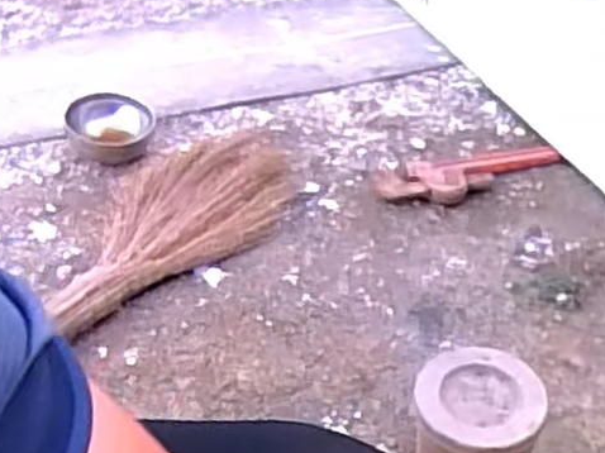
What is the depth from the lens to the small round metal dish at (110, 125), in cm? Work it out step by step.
Edges: (65, 128), (155, 128)
Actual size across the view ≈ 14.1 cm
Size in the image = 155 - 65 = 90 px
Focal length ≈ 920 px
Distance from the camera = focal length × actual size / size in the image = 920 × 14.1 / 90 = 144.1 cm
